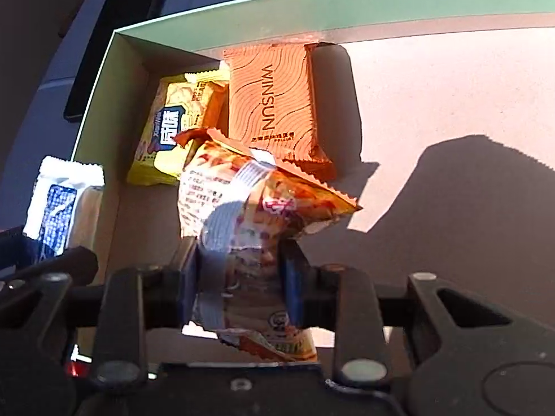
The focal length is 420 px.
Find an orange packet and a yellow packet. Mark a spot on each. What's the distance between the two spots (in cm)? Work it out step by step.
Orange packet: pixel (270, 94), depth ~ 27.4 cm
Yellow packet: pixel (188, 99), depth ~ 29.7 cm
Offset in the image plane ~ 5.6 cm
Depth offset = 29.7 - 27.4 = 2.3 cm
Total distance = sqrt(offset in the image plane**2 + depth offset**2) = sqrt(5.6**2 + 2.3**2) = 6.1 cm
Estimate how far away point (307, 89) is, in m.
0.264
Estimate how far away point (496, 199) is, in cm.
21.2
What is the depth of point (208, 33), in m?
0.306
